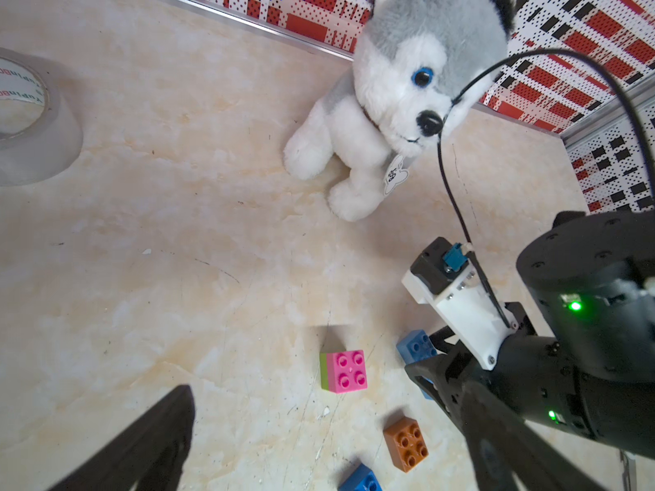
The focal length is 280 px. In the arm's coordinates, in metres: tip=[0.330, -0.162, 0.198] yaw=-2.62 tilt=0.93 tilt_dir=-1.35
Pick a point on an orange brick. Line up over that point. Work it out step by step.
Orange brick: at (407, 447)
Where the gripper would land: (252, 380)
Error right in the picture ≈ 0.150 m
Error up in the picture ≈ -0.056 m
Picture right, in the arm's axes = (cos(yaw), sin(yaw)) = (cos(-2.62), sin(-2.62)) = (-0.867, -0.498)
Picture up, in the arm's axes = (-sin(yaw), cos(yaw)) = (0.498, -0.867)
Move = error right × picture right + error up × picture up = 0.150 × (-0.867, -0.498) + (-0.056) × (0.498, -0.867) = (-0.158, -0.026) m
Goal = tip + move = (0.330, -0.162) + (-0.158, -0.026) = (0.172, -0.188) m
Distance to move = √((-0.158)² + (-0.026)²) = 0.160 m
Lined up already (within 0.02 m)? 0.160 ≥ 0.02, so no
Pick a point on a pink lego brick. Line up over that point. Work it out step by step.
Pink lego brick: at (342, 365)
Where the gripper would land: (252, 380)
Error right in the picture ≈ 0.074 m
Error up in the picture ≈ 0.012 m
Picture right, in the arm's axes = (cos(yaw), sin(yaw)) = (cos(-2.62), sin(-2.62)) = (-0.867, -0.498)
Picture up, in the arm's axes = (-sin(yaw), cos(yaw)) = (0.498, -0.867)
Move = error right × picture right + error up × picture up = 0.074 × (-0.867, -0.498) + 0.012 × (0.498, -0.867) = (-0.058, -0.047) m
Goal = tip + move = (0.330, -0.162) + (-0.058, -0.047) = (0.272, -0.209) m
Distance to move = √((-0.058)² + (-0.047)²) = 0.075 m
Lined up already (within 0.02 m)? 0.075 ≥ 0.02, so no
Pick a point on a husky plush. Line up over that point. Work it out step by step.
Husky plush: at (426, 43)
Where the gripper would land: (252, 380)
Error right in the picture ≈ 0.069 m
Error up in the picture ≈ 0.199 m
Picture right, in the arm's axes = (cos(yaw), sin(yaw)) = (cos(-2.62), sin(-2.62)) = (-0.867, -0.498)
Picture up, in the arm's axes = (-sin(yaw), cos(yaw)) = (0.498, -0.867)
Move = error right × picture right + error up × picture up = 0.069 × (-0.867, -0.498) + 0.199 × (0.498, -0.867) = (0.039, -0.207) m
Goal = tip + move = (0.330, -0.162) + (0.039, -0.207) = (0.369, -0.369) m
Distance to move = √(0.039² + (-0.207)²) = 0.211 m
Lined up already (within 0.02 m)? 0.211 ≥ 0.02, so no
